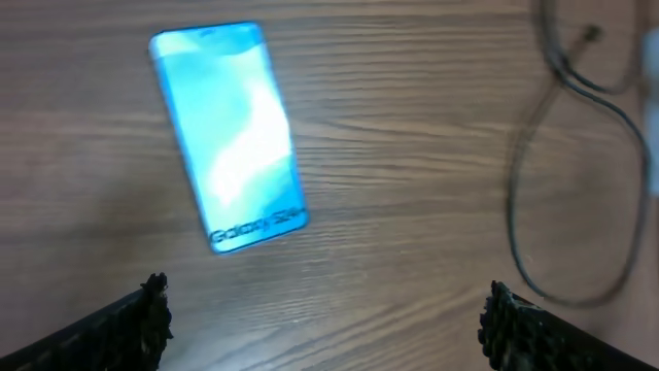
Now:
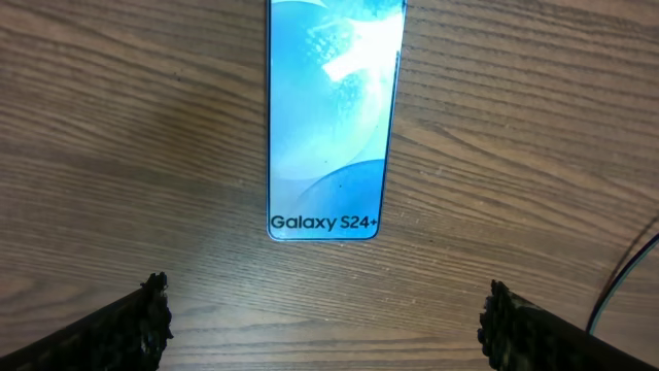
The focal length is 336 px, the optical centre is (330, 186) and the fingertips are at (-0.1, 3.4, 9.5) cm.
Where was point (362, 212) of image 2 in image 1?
[288, 205]
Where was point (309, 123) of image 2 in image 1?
[217, 142]
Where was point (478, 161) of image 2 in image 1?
[365, 137]
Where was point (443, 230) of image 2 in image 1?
[363, 202]
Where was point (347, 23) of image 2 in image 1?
[225, 60]
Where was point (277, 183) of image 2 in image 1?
[206, 201]
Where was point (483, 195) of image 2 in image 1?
[381, 163]
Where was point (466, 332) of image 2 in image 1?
[423, 289]
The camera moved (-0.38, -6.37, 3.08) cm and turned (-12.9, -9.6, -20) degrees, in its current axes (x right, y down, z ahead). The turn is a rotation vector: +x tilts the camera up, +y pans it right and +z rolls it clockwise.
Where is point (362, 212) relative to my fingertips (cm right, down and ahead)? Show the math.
Same point in image 1: (288, 205)
Lens distortion: small
Without the rotation = (288, 205) rotated by (12.9, 9.6, 20) degrees = (353, 124)
Disparity in y = 124 - 212 = -88 px
Pixels from centre = 124 - 186 = -62 px
Depth = (focal length * move down - pixels from centre * move ahead) / disparity = (336 * (-6.37) - (-62) * 3.08) / (-88) = (-2140.32 - (-190.96)) / (-88) = -1949.36 / (-88) = 22.2 cm
Right of the camera = (x - centre x) * depth / focal length = (362 - 330) * 22.2 / 336 = 2.1 cm
Down from the camera = (y - centre y) * depth / focal length = (212 - 186) * 22.2 / 336 = 1.7 cm
Offset = (right, down, depth) - fingertips = (2.1, 1.7, 22.2) - (-0.1, 3.4, 9.5) = (2.2, -1.7, 12.7) cm
Between the fingers? no
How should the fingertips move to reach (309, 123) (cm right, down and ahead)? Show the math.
Same point in image 1: (217, 142)
Lens distortion: small
Without the rotation = (217, 142) rotated by (12.9, 9.6, 20) degrees = (306, 38)
Disparity in y = 38 - 123 = -85 px
Pixels from centre = 38 - 186 = -148 px
Depth = (focal length * move down - pixels from centre * move ahead) / disparity = (336 * (-6.37) - (-148) * 3.08) / (-85) = (-2140.32 - (-455.84)) / (-85) = -1684.48 / (-85) = 19.8 cm
Right of the camera = (x - centre x) * depth / focal length = (309 - 330) * 19.8 / 336 = -1.2 cm
Down from the camera = (y - centre y) * depth / focal length = (123 - 186) * 19.8 / 336 = -3.7 cm
Offset = (right, down, depth) - fingertips = (-1.2, -3.7, 19.8) - (-0.1, 3.4, 9.5) = (-1.1, -7.1, 10.3) cm
Between the fingers? no
